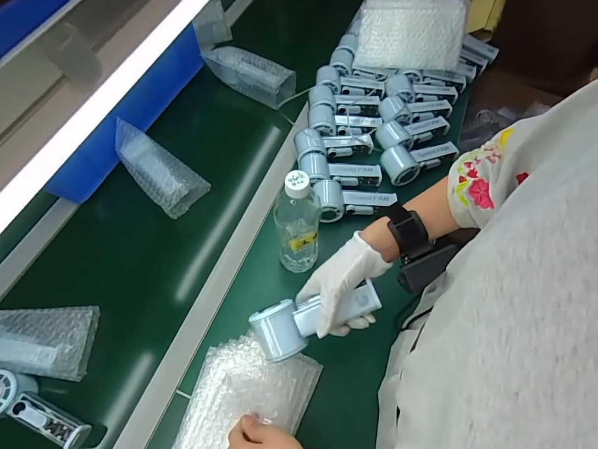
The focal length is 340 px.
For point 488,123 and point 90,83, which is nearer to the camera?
point 90,83

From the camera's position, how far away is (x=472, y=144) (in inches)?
43.87

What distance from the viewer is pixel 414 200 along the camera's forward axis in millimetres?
394

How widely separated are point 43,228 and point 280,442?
0.566 meters

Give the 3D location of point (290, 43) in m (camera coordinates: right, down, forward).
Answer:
(-0.035, -0.751, 1.424)

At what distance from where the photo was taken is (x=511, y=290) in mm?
175

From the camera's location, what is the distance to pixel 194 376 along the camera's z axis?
509 millimetres

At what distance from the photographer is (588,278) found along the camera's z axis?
15.3cm

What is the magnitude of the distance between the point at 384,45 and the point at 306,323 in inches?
25.38

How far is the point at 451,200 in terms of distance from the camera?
0.372 m

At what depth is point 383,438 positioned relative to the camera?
415 millimetres

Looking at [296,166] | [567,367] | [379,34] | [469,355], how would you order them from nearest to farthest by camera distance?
1. [567,367]
2. [469,355]
3. [296,166]
4. [379,34]

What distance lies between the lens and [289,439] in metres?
0.373

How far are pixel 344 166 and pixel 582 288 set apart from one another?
513mm

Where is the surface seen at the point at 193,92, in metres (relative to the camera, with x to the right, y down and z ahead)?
(-0.251, -0.313, 0.811)

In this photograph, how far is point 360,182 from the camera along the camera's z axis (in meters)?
0.648

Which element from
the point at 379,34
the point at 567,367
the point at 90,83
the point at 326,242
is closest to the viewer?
the point at 567,367

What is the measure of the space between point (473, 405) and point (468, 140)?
1.106 meters

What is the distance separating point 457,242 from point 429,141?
0.372 metres

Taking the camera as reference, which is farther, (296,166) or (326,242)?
(296,166)

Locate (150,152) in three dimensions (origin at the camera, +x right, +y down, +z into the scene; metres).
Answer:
(-0.283, -0.138, 0.654)

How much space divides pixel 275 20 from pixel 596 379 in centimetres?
140.3

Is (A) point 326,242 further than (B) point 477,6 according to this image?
No
